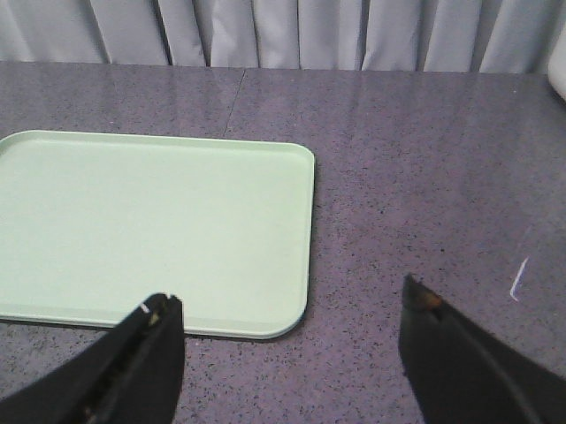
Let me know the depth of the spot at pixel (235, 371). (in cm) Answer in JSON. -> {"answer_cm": 30.8}
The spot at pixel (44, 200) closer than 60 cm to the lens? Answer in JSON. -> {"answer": true}
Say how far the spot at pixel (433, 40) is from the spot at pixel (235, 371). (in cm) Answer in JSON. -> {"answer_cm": 57.3}
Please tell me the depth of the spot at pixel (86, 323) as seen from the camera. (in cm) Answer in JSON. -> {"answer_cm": 33.5}
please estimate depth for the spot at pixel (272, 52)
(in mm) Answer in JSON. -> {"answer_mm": 699}
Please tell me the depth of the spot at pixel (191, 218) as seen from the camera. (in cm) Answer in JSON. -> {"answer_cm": 42.7}
